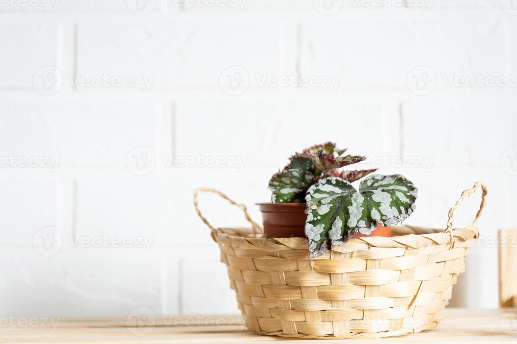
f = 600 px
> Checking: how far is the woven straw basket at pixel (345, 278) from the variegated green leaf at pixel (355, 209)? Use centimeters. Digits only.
6.1
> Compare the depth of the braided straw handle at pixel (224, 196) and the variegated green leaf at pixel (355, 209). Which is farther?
braided straw handle
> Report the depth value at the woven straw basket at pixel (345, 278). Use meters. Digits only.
0.509
